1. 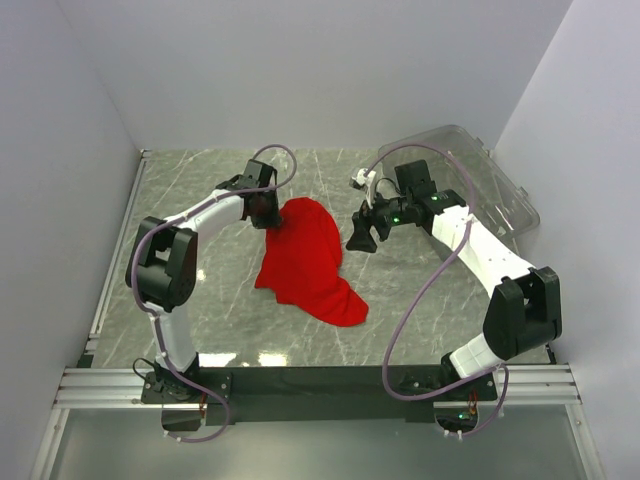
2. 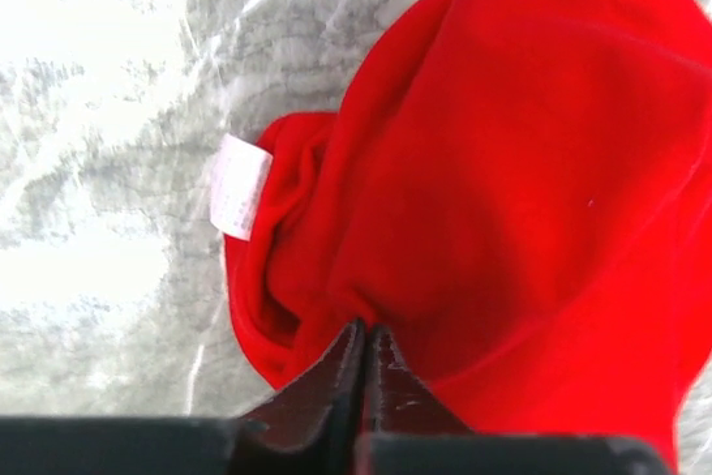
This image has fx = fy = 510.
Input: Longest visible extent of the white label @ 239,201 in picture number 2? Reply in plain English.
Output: At its longest, the white label @ 239,201 in picture number 2 measures roughly 0.030 m.
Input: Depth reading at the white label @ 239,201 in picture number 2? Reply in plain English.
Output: The white label @ 239,201 in picture number 2 has a depth from the camera of 0.162 m.
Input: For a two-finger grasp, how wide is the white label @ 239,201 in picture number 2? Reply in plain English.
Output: The real width of the white label @ 239,201 in picture number 2 is roughly 0.016 m.
